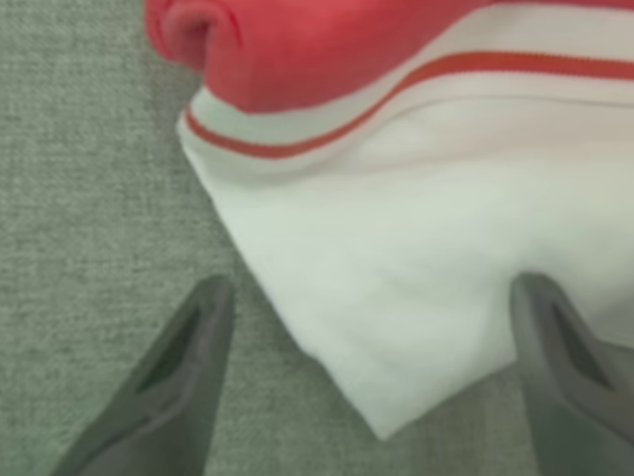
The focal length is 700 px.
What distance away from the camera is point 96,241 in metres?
0.111

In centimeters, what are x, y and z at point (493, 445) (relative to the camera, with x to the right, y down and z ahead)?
(3.0, 3.6, 11.5)

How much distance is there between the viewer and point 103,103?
116 millimetres

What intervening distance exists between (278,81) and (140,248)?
40mm

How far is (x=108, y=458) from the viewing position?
2.95 inches

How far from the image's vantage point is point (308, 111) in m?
0.094

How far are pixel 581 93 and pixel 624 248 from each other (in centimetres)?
3.2

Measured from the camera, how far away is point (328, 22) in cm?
8.7

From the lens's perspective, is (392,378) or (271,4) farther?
(392,378)

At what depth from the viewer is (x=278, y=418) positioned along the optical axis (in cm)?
11.1

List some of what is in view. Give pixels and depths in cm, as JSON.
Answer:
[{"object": "white sleeve", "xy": [591, 234], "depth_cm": 11.0}]

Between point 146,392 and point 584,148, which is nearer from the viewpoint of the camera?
point 146,392

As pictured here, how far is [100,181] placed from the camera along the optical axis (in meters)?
0.112

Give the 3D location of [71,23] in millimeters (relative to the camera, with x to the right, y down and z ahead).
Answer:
(-41, -36, 120)

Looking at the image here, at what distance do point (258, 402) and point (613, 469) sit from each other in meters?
0.057

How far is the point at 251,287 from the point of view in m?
0.115

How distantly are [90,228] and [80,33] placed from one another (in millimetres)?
34
